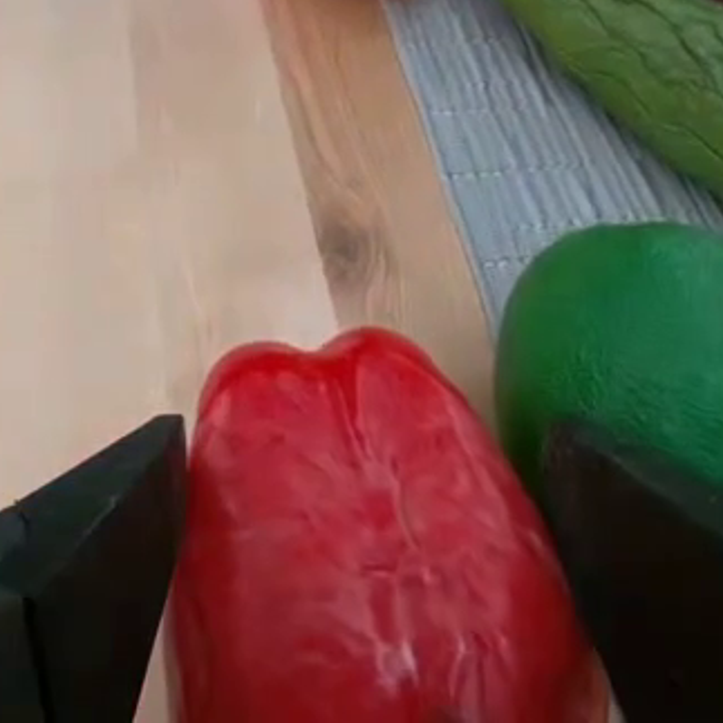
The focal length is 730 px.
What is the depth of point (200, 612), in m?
0.096
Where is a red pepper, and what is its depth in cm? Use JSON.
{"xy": [370, 533], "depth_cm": 9.6}
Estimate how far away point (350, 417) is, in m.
0.107
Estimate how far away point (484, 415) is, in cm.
16.6
